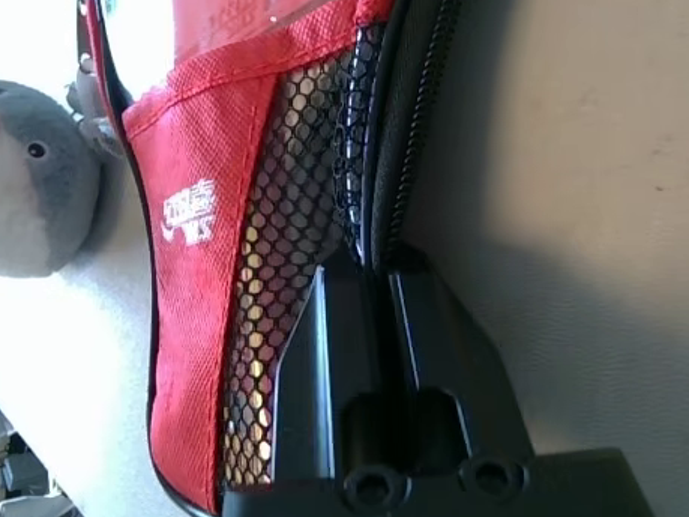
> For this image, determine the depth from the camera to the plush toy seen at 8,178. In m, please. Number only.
0.255
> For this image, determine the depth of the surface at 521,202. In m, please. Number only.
0.129
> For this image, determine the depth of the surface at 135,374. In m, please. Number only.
0.274
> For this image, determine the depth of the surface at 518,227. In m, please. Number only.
0.130
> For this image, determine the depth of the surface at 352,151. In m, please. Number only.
0.123
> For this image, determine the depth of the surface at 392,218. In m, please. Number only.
0.122
